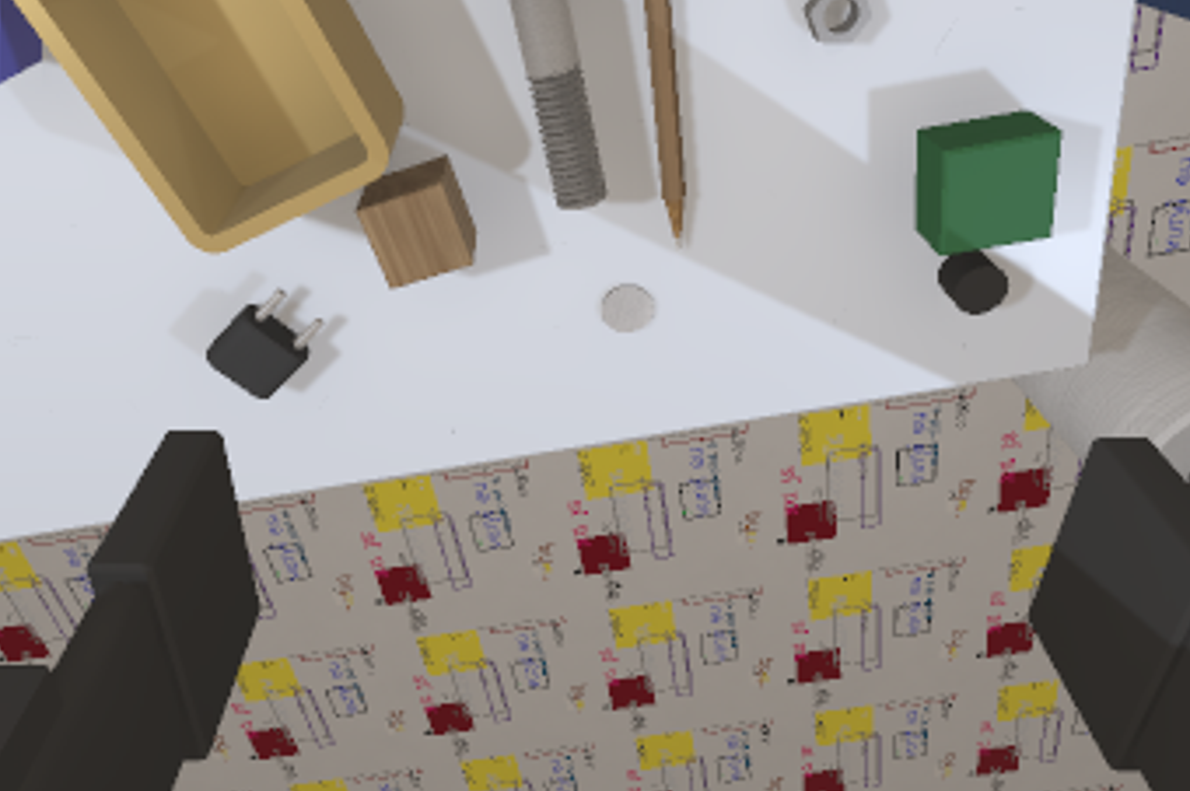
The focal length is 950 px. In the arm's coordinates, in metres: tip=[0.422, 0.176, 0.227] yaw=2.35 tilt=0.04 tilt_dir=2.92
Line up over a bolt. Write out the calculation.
Bolt: at (547, 36)
Spot straight below the gripper: (562, 39)
Gap right in the picture ≈ -0.004 m
Gap up in the picture ≈ 0.001 m
Picture right, in the arm's axes = (cos(yaw), sin(yaw)) = (cos(2.35), sin(2.35)) = (-0.703, 0.711)
Picture up, in the arm's axes = (-sin(yaw), cos(yaw)) = (-0.711, -0.703)
Move = gap right · picture right + gap up · picture up = -0.004 · (-0.703, 0.711) + 0.001 · (-0.711, -0.703) = (0.002, -0.004) m
New position = tip + move = (0.422, 0.176) + (0.002, -0.004) = (0.424, 0.172) m
Distance to move = √(0.002² + (-0.004)²) = 0.004 m
Lined up before the move (within 0.02 m)? 0.004 < 0.02, so yes
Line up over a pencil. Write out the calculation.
Pencil: at (663, 78)
Spot straight below the gripper: (562, 39)
Gap right in the picture ≈ 0.038 m
Gap up in the picture ≈ -0.017 m
Picture right, in the arm's axes = (cos(yaw), sin(yaw)) = (cos(2.35), sin(2.35)) = (-0.703, 0.711)
Picture up, in the arm's axes = (-sin(yaw), cos(yaw)) = (-0.711, -0.703)
Move = gap right · picture right + gap up · picture up = 0.038 · (-0.703, 0.711) + (-0.017) · (-0.711, -0.703) = (-0.015, 0.039) m
New position = tip + move = (0.422, 0.176) + (-0.015, 0.039) = (0.407, 0.215) m
Distance to move = √((-0.015)² + 0.039²) = 0.042 m
Lined up before the move (within 0.02 m)? 0.042 ≥ 0.02, so no
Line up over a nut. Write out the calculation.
Nut: at (848, 26)
Spot straight below the gripper: (562, 39)
Gap right in the picture ≈ 0.103 m
Gap up in the picture ≈ 0.000 m
Picture right, in the arm's axes = (cos(yaw), sin(yaw)) = (cos(2.35), sin(2.35)) = (-0.703, 0.711)
Picture up, in the arm's axes = (-sin(yaw), cos(yaw)) = (-0.711, -0.703)
Move = gap right · picture right + gap up · picture up = 0.103 · (-0.703, 0.711) + 0.000 · (-0.711, -0.703) = (-0.072, 0.073) m
New position = tip + move = (0.422, 0.176) + (-0.072, 0.073) = (0.350, 0.249) m
Distance to move = √((-0.072)² + 0.073²) = 0.103 m
Lined up before the move (within 0.02 m)? 0.103 ≥ 0.02, so no
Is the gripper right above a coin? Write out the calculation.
Coin: at (628, 309)
Spot straight below the gripper: (562, 39)
Gap right in the picture ≈ 0.030 m
Gap up in the picture ≈ -0.114 m
Picture right, in the arm's axes = (cos(yaw), sin(yaw)) = (cos(2.35), sin(2.35)) = (-0.703, 0.711)
Picture up, in the arm's axes = (-sin(yaw), cos(yaw)) = (-0.711, -0.703)
Move = gap right · picture right + gap up · picture up = 0.030 · (-0.703, 0.711) + (-0.114) · (-0.711, -0.703) = (0.060, 0.101) m
New position = tip + move = (0.422, 0.176) + (0.060, 0.101) = (0.482, 0.277) m
Distance to move = √(0.060² + 0.101²) = 0.117 m
Lined up (within 0.02 m)? 0.117 ≥ 0.02, so no
